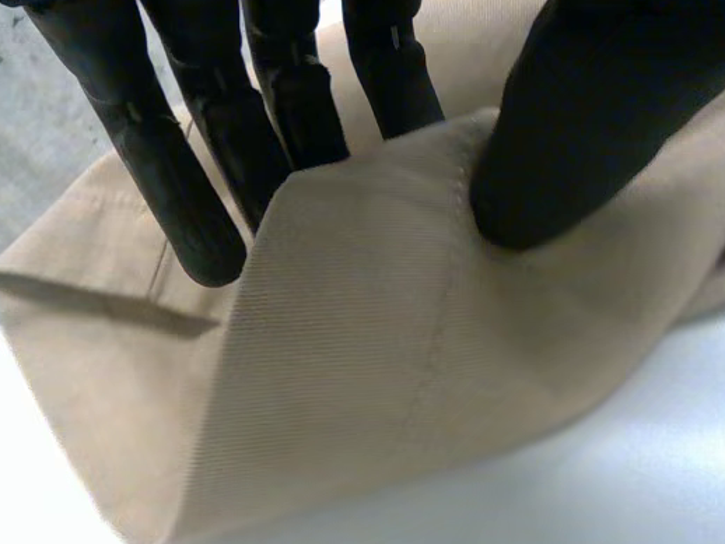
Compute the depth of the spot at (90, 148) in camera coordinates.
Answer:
Roughly 510 millimeters
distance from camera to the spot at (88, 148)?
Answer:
Roughly 509 millimeters
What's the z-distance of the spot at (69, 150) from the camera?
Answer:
Roughly 497 millimeters
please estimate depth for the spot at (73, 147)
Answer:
Roughly 499 millimeters
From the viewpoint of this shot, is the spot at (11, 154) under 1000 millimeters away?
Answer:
Yes
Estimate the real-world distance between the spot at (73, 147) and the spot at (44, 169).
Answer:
Roughly 34 millimeters
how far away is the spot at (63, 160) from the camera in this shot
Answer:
Roughly 492 millimeters
